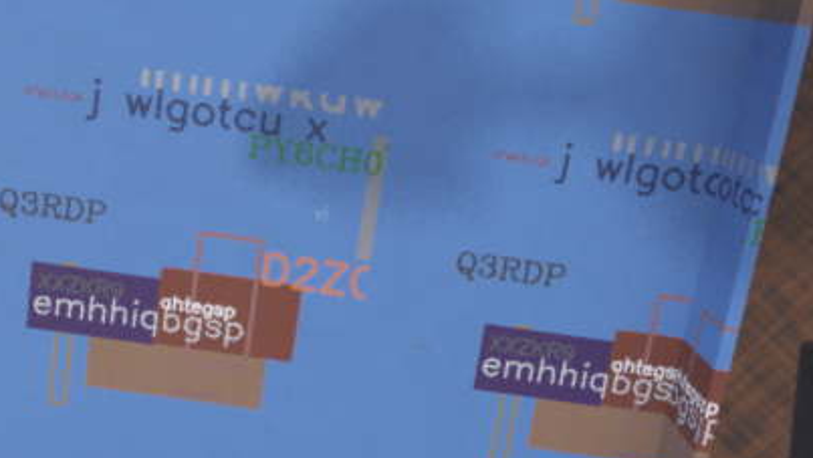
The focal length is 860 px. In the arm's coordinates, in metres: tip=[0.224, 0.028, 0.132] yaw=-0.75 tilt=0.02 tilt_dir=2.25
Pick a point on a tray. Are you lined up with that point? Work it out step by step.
Tray: pixel (261, 105)
Spot straight below the gripper: (297, 180)
Error right in the picture ≈ -0.008 m
Error up in the picture ≈ 0.017 m
Picture right, in the arm's axes = (cos(yaw), sin(yaw)) = (cos(-0.75), sin(-0.75)) = (0.732, -0.682)
Picture up, in the arm's axes = (-sin(yaw), cos(yaw)) = (0.682, 0.732)
Move = error right × picture right + error up × picture up = -0.008 × (0.732, -0.682) + 0.017 × (0.682, 0.732) = (0.006, 0.018) m
Goal = tip + move = (0.224, 0.028) + (0.006, 0.018) = (0.230, 0.046) m
Distance to move = √(0.006² + 0.018²) = 0.019 m
Lined up (within 0.02 m)? 0.019 < 0.02, so yes
